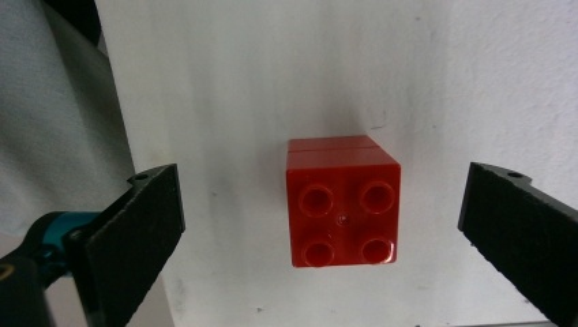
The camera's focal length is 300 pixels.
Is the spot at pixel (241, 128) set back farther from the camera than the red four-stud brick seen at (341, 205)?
Yes.
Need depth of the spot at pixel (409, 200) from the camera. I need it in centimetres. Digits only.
12.6
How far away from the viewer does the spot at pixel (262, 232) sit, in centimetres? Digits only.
12.8
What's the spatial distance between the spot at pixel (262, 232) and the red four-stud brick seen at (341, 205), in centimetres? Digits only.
5.6
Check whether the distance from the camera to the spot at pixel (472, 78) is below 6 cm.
No.
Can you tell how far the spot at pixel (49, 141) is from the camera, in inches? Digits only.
7.8
